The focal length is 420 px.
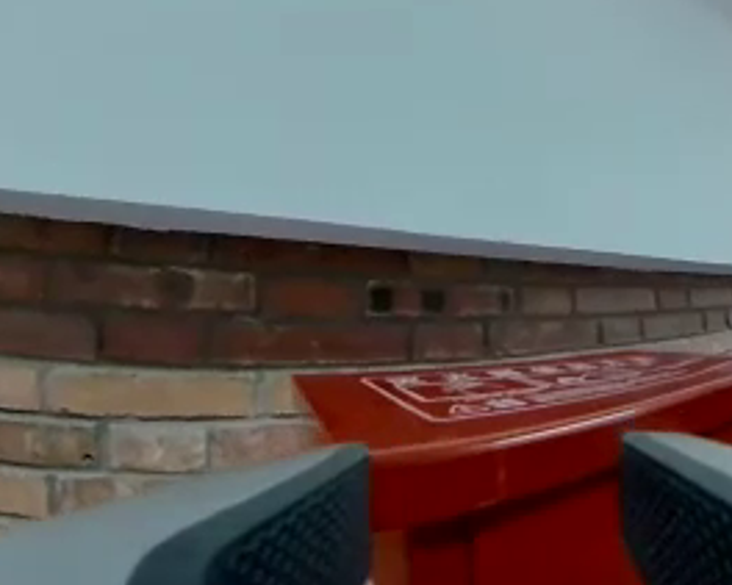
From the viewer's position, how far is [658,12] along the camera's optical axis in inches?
26.90

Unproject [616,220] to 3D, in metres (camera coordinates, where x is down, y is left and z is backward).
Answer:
(-0.101, -0.362, -0.529)

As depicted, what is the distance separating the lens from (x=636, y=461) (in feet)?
0.26

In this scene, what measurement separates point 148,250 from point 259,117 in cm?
20.8

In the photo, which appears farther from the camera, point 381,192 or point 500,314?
point 500,314

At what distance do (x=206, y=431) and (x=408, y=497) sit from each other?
40.8 cm

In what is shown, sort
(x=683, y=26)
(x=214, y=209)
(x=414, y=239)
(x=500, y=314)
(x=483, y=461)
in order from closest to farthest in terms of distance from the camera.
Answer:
1. (x=483, y=461)
2. (x=214, y=209)
3. (x=414, y=239)
4. (x=500, y=314)
5. (x=683, y=26)

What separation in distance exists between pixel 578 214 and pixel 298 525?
1.784 feet

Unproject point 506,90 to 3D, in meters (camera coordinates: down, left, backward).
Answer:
(-0.275, -0.178, -0.501)

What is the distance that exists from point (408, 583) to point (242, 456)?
0.39 metres

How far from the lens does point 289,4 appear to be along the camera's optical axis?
424 mm

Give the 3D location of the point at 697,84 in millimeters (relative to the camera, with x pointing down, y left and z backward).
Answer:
(-485, -749, -689)

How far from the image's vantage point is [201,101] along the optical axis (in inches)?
15.23

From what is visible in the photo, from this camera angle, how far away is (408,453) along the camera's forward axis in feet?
0.44

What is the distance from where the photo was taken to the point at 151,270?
0.49 metres

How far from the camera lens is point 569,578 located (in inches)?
5.89

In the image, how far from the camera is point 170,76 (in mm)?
380

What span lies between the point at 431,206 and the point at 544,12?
1.442 ft

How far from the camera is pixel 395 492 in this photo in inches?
5.27

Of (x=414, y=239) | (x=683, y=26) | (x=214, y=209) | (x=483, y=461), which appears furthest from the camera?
(x=683, y=26)

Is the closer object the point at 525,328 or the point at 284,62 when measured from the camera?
the point at 284,62

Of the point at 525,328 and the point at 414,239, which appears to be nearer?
the point at 414,239

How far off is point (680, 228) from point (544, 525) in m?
0.67
